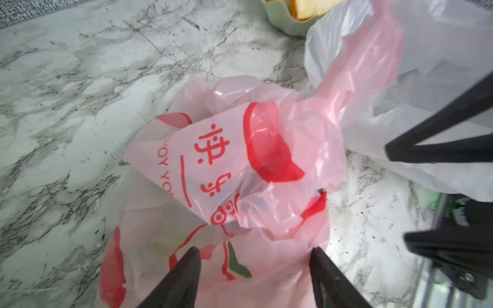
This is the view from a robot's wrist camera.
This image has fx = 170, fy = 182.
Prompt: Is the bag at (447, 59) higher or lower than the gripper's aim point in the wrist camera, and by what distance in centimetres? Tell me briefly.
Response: Approximately 9 cm up.

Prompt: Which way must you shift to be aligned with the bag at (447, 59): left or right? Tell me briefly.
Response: right

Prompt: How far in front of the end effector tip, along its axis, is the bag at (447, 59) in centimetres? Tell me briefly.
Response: 22 cm ahead.

